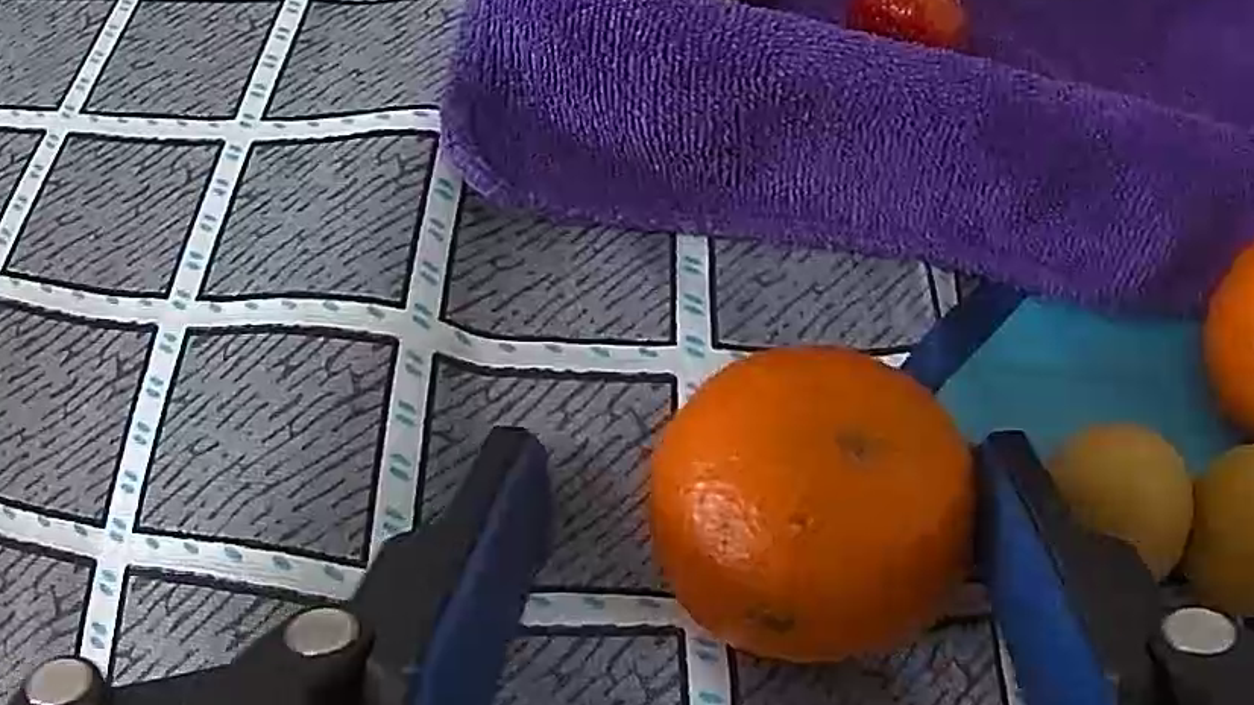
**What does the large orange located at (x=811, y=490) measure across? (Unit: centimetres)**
3.8

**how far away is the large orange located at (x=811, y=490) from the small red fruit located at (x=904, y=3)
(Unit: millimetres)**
100

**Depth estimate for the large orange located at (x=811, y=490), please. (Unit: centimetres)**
9.8

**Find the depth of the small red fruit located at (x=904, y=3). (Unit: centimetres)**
16.8

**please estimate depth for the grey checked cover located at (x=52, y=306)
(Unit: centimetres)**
12.2

